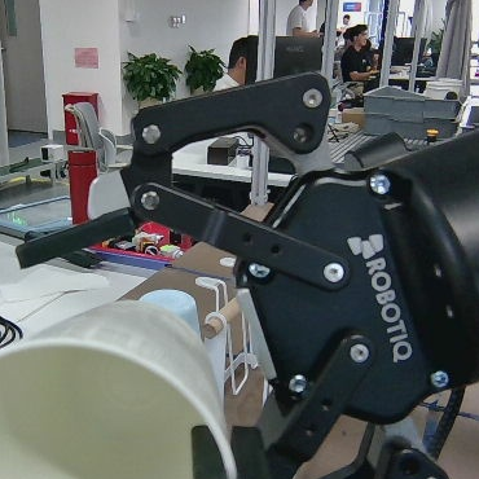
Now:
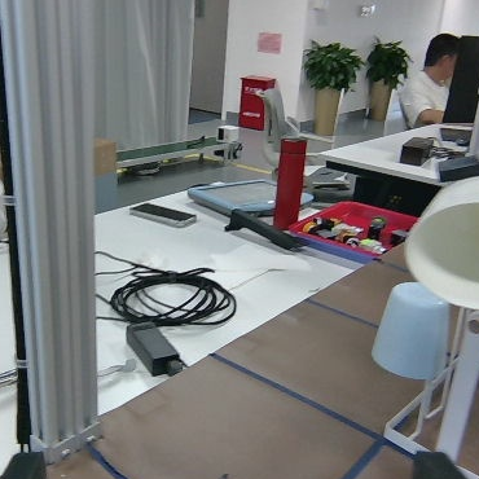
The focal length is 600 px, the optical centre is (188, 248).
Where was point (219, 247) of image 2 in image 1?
[10, 276]
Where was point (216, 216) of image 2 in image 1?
[12, 242]
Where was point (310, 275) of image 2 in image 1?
[108, 291]
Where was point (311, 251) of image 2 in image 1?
[111, 266]
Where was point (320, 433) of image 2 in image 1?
hidden
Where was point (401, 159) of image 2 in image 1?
[209, 161]
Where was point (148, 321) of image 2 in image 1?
out of view
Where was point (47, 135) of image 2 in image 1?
out of view
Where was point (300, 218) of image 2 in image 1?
hidden
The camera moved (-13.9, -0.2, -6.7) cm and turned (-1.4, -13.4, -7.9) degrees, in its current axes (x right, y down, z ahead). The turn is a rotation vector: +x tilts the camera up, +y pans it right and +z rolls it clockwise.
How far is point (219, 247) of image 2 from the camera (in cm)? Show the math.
Same point in image 1: (10, 276)
Lens distortion: small
Corrected for the turn = (10, 276) rotated by (1.4, 13.4, 7.9) degrees = (154, 246)
Parallax in x = 154 - 219 = -65 px
Pixels from centre = 154 - 188 = -34 px
Depth = (focal length · move right - pixels from centre · move ahead) / parallax = (600 · (-13.9) - (-34) · (-6.7)) / (-65) = (-8340 - 227.8) / (-65) = -8567.8 / (-65) = 131.8 cm
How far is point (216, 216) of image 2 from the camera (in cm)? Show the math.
Same point in image 1: (12, 242)
Lens distortion: small
Corrected for the turn = (12, 242) rotated by (1.4, 13.4, 7.9) degrees = (160, 214)
Parallax in x = 160 - 216 = -56 px
Pixels from centre = 160 - 188 = -28 px
Depth = (focal length · move right - pixels from centre · move ahead) / parallax = (600 · (-13.9) - (-28) · (-6.7)) / (-56) = (-8340 - 187.6) / (-56) = -8527.6 / (-56) = 152.3 cm
